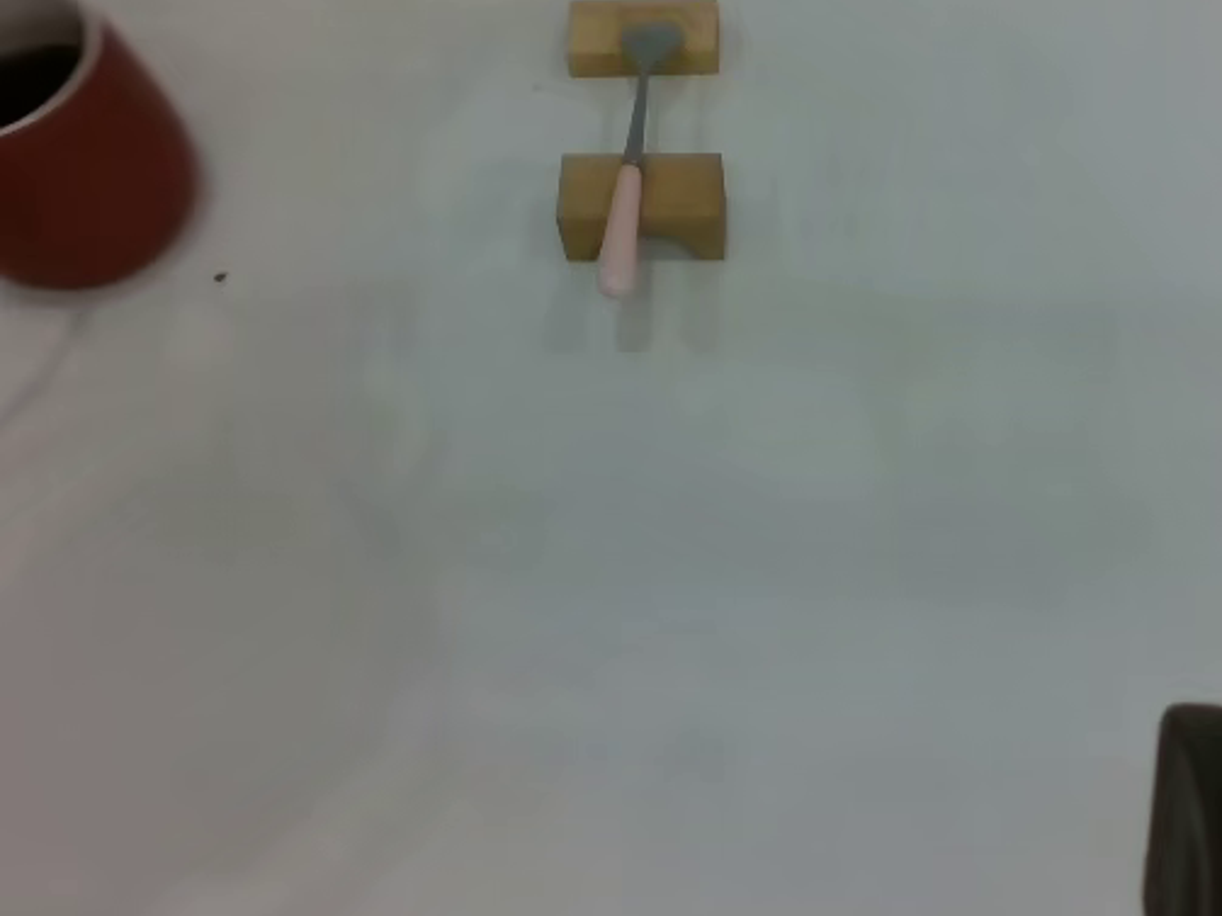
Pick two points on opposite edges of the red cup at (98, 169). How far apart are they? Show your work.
Actual size ≈ 10.0 cm
Edges: (98, 15), (98, 285)
Size in the image = 285 - 15 = 270 px
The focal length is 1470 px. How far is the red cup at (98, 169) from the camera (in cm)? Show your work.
Depth = focal length · actual size / size in the image = 1470 · 10.0 / 270 = 54.4 cm
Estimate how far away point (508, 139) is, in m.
0.58
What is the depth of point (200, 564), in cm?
50.0
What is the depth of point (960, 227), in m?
0.56
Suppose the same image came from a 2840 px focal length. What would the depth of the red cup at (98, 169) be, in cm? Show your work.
Depth = focal length · actual size / size in the image = 2840 · 10.0 / 270 = 105.2 cm
